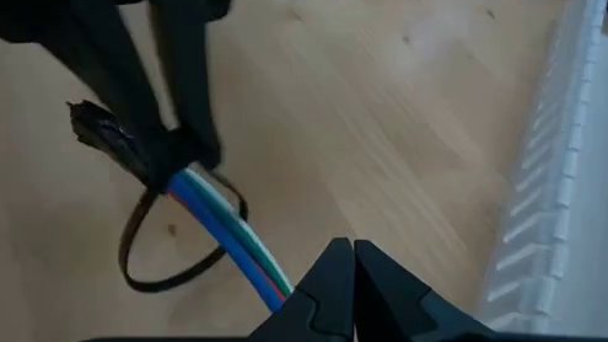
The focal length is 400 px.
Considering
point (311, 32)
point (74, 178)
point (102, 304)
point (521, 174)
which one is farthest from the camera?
point (311, 32)

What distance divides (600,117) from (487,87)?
7.1cm

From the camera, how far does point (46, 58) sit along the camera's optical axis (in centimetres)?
22.1

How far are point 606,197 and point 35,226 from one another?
0.942ft

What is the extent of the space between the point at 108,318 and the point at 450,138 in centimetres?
19.1

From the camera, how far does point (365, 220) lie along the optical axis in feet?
0.639

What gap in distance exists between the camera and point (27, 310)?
15.6 centimetres

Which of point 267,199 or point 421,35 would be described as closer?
point 267,199

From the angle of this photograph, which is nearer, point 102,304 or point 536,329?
point 536,329

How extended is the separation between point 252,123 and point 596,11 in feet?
0.669

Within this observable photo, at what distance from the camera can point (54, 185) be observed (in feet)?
0.606

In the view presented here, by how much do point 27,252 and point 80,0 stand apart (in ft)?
0.387

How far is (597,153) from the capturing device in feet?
0.764

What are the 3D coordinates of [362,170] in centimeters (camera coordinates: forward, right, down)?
(21.0, 3.1, 0.0)

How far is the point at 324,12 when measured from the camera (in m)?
0.269

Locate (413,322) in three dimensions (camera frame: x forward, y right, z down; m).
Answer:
(0.062, 0.017, 0.024)

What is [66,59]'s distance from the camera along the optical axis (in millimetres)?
119

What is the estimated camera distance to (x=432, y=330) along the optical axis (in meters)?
0.059

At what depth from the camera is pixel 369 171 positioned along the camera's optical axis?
21.0 centimetres

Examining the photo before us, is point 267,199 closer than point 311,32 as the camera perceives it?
Yes

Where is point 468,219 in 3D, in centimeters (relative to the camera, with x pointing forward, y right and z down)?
(20.2, 8.3, 2.5)

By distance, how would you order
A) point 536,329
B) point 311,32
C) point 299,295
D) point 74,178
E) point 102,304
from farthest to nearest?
1. point 311,32
2. point 74,178
3. point 102,304
4. point 536,329
5. point 299,295

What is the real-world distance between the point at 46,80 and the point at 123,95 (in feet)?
0.476
